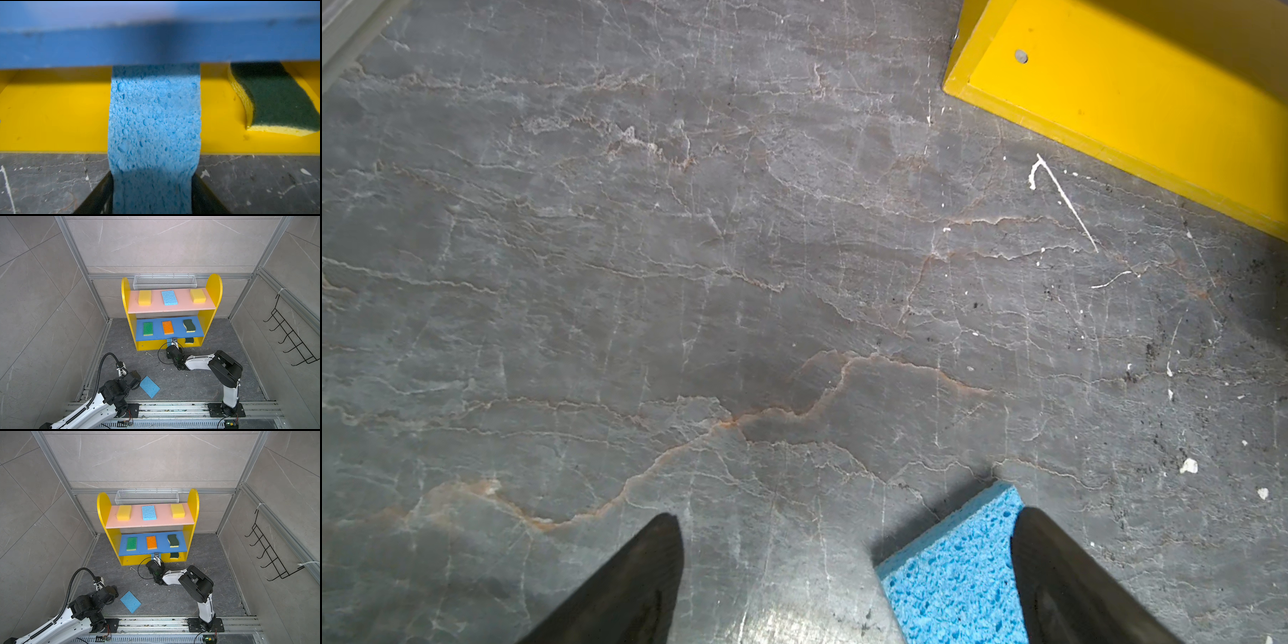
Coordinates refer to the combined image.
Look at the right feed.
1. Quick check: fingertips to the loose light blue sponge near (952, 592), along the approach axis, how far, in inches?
~1.8 inches
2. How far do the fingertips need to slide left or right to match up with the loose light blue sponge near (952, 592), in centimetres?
4.8 centimetres to the right
